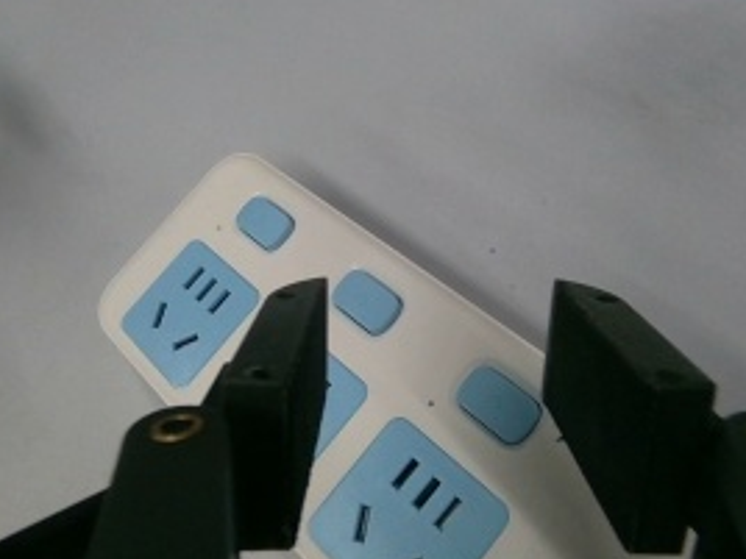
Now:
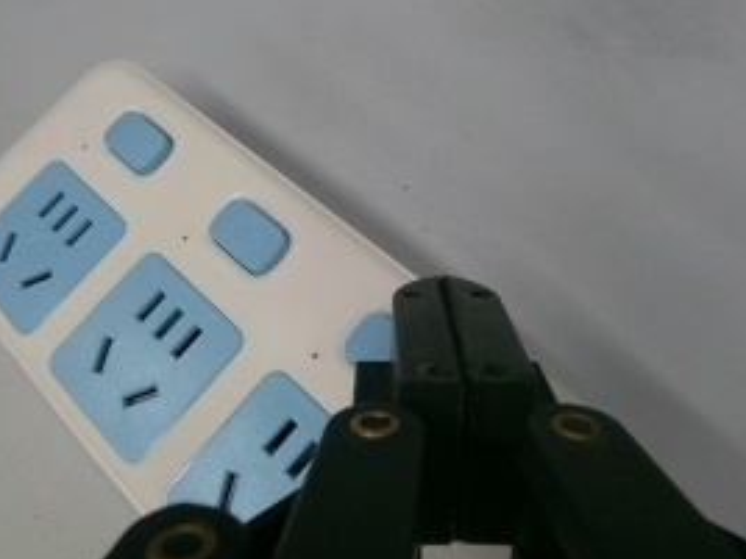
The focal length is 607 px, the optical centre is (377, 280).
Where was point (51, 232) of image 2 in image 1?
[195, 301]
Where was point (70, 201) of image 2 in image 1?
[210, 275]
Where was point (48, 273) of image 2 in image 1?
[196, 336]
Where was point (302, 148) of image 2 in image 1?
[397, 218]
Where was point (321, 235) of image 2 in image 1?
[429, 299]
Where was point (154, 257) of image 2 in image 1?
hidden
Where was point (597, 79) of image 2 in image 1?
[661, 147]
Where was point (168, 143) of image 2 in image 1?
[291, 223]
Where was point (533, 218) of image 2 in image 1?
[610, 275]
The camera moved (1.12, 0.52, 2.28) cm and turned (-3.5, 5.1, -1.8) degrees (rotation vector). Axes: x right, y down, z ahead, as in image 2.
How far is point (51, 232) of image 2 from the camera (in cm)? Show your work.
In image 1: (195, 301)
Lens distortion: small
Corrected for the turn = (195, 301) rotated by (3.5, -5.1, 1.8) degrees = (134, 257)
Parallax in x = 134 - 51 = 83 px
Pixels from centre = 134 - 377 = -243 px
Depth = (focal length · move right - pixels from centre · move ahead) / parallax = (607 · 1.12 - (-243) · 2.28) / 83 = (679.84 - (-554.04)) / 83 = 1233.88 / 83 = 14.9 cm
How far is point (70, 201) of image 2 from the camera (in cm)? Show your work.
In image 1: (210, 275)
Lens distortion: small
Corrected for the turn = (210, 275) rotated by (3.5, -5.1, 1.8) degrees = (151, 231)
Parallax in x = 151 - 70 = 81 px
Pixels from centre = 151 - 377 = -226 px
Depth = (focal length · move right - pixels from centre · move ahead) / parallax = (607 · 1.12 - (-226) · 2.28) / 81 = (679.84 - (-515.28)) / 81 = 1195.12 / 81 = 14.8 cm
